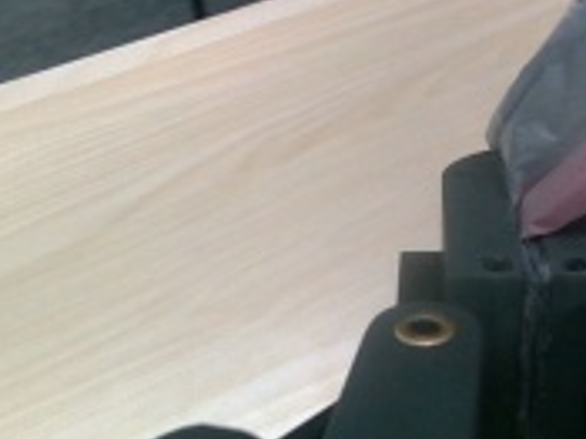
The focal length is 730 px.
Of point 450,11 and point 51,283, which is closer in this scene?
point 51,283

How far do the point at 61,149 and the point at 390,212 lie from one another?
0.177 metres

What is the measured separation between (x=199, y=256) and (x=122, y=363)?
2.36 inches

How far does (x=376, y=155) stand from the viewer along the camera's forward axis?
15.62 inches

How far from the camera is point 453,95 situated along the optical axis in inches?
16.33

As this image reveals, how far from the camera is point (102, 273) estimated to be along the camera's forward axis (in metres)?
0.375

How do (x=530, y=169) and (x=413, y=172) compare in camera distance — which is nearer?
(x=530, y=169)

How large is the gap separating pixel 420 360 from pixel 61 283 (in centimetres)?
32.9

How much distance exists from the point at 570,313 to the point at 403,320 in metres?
0.019

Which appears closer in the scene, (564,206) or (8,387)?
(564,206)

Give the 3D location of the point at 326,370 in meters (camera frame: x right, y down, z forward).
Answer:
(0.017, 0.069, 0.341)

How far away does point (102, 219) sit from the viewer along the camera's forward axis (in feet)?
1.278

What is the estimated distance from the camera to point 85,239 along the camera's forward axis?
385mm

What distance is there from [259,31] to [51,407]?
235 mm

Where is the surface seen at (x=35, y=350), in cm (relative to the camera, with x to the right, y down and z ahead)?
(-11.2, 5.8, 35.9)

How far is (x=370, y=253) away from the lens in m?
0.368

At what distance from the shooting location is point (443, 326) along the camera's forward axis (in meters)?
0.071

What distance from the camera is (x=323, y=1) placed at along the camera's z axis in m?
0.460

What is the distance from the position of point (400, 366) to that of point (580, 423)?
1.06 inches

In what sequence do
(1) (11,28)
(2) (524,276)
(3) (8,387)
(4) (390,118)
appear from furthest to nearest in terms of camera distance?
(1) (11,28) → (4) (390,118) → (3) (8,387) → (2) (524,276)

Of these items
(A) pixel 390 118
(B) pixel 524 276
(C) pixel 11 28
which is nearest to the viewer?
(B) pixel 524 276

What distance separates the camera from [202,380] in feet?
1.130

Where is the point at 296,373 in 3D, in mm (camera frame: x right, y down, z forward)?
(4, 70, 342)
